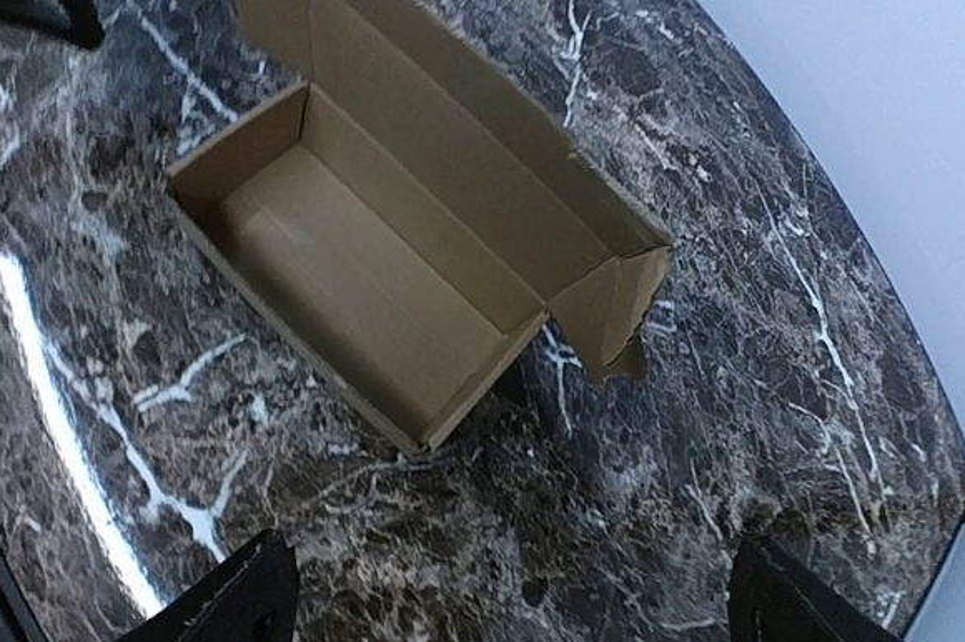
(1) What is the current distance between the fingertips and the cardboard near (398, 208)?
A: 24.1 cm
B: 16.7 cm
Solution: A
